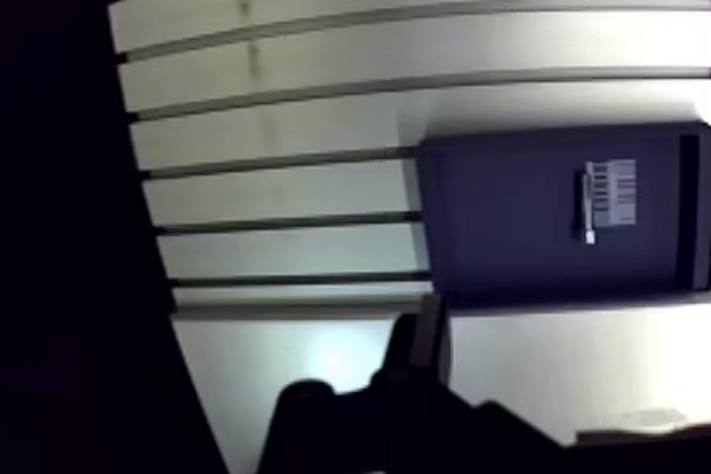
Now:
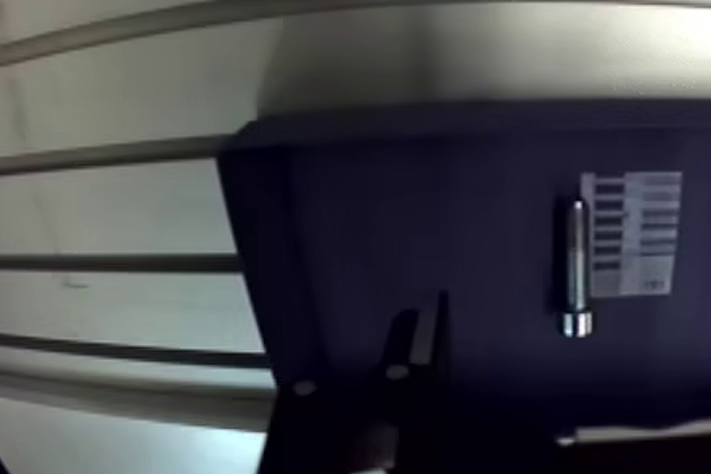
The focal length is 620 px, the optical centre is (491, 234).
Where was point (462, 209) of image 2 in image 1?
[530, 181]
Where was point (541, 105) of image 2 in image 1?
[566, 129]
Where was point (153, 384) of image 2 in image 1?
[336, 299]
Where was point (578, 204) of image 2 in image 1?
[585, 175]
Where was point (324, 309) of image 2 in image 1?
[456, 238]
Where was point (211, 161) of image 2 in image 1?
[399, 161]
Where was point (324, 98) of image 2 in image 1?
[461, 128]
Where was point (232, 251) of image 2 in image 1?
[407, 209]
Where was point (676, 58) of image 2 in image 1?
[629, 104]
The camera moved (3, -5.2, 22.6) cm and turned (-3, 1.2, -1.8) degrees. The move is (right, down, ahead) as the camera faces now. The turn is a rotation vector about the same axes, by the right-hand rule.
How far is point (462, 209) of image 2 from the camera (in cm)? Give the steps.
Match in image 1: (530, 181)
Lens distortion: small
Without the rotation = (530, 181) rotated by (3, -1.2, 1.8) degrees = (519, 149)
Parallax in y = 149 − 209 = -60 px
Pixels from centre = 149 − 234 = -85 px
Depth = (focal length × move down − pixels from centre × move ahead) / parallax = (620 × (-5.2) − (-85) × 22.6) / (-60) = (-3224 − (-1921)) / (-60) = -1303 / (-60) = 21.7 cm
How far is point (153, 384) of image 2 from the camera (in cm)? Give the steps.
Match in image 1: (336, 299)
Lens distortion: too large to triangulate
Estimated depth ≈ 26.8 cm
